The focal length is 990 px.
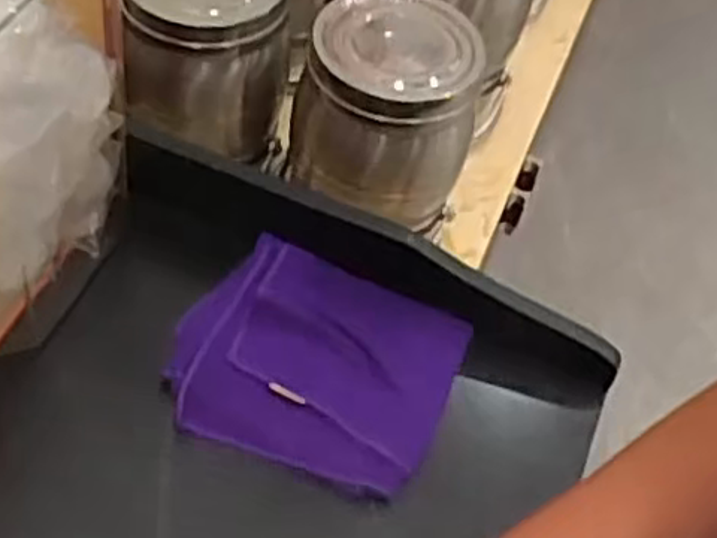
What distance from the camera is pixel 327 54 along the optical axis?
0.723 meters

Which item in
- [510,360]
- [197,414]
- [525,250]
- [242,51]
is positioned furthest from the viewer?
[525,250]

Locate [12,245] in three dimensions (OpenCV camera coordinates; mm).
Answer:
(-214, -14, 601)

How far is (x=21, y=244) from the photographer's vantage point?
602 millimetres

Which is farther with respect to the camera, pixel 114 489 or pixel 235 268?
pixel 235 268

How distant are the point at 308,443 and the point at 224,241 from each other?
0.169 meters

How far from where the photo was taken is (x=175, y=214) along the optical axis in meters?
0.709

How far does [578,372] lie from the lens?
27.08 inches

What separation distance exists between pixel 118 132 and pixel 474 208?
1.193 feet

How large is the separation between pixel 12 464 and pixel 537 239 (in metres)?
1.500

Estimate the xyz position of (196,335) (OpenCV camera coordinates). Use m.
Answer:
(-0.106, 0.043, 0.638)

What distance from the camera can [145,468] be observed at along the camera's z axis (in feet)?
2.157

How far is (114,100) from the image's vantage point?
0.637m

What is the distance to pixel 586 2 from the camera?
1.156 metres

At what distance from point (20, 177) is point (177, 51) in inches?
9.48

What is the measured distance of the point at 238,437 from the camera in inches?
24.65

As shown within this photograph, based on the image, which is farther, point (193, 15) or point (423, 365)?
point (193, 15)

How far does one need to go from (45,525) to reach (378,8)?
0.460m

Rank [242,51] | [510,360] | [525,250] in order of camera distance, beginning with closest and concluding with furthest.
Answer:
[510,360]
[242,51]
[525,250]

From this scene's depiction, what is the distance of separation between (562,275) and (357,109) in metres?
1.392

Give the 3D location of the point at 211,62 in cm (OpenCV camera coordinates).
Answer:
(-11.4, -15.9, 76.9)

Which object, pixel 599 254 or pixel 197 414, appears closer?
pixel 197 414

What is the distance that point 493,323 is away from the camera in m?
0.679
